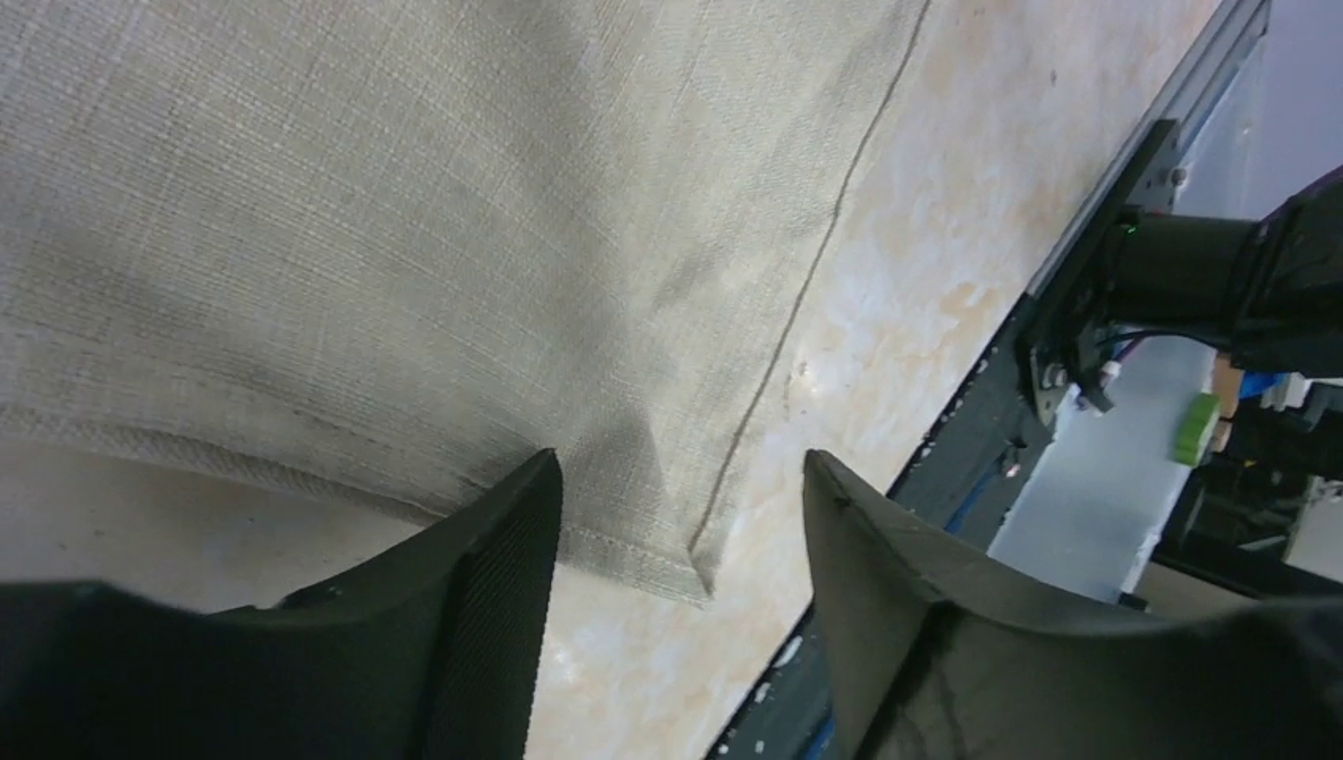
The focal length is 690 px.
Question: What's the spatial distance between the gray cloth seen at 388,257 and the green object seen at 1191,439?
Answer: 805 millimeters

